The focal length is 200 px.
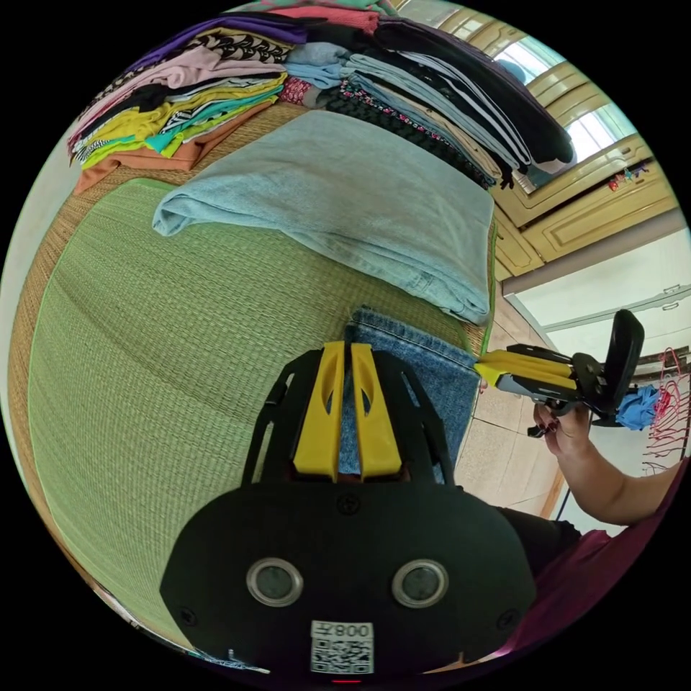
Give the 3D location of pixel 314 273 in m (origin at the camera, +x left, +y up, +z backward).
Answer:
(0.063, 0.140, -0.341)

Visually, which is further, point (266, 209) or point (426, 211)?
point (426, 211)

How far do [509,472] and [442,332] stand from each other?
2.729 metres

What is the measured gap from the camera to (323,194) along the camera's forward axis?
0.919 feet

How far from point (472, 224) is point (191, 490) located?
84.2 centimetres

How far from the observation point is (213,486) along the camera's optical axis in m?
0.252

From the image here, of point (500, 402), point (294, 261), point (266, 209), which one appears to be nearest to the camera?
point (266, 209)

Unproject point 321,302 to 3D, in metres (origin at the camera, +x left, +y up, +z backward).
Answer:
(0.048, 0.085, -0.340)

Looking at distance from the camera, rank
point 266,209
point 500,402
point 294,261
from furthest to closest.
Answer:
point 500,402
point 294,261
point 266,209

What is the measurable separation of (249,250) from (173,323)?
18.5 centimetres

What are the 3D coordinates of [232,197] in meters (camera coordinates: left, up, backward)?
(0.179, 0.236, -0.224)

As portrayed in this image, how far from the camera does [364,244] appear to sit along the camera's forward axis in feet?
0.998

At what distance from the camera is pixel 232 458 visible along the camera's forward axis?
0.885ft

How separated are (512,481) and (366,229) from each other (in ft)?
10.453

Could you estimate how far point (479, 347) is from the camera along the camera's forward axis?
1.396 feet

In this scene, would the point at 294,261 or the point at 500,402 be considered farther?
the point at 500,402

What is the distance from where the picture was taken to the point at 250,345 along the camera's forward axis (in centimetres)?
30.0

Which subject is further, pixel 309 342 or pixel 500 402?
pixel 500 402

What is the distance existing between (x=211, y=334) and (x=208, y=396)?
99 millimetres

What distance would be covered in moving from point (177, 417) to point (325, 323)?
0.300 m

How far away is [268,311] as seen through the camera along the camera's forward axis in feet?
1.027

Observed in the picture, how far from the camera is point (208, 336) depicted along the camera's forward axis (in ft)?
0.920

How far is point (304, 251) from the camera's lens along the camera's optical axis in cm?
34.0
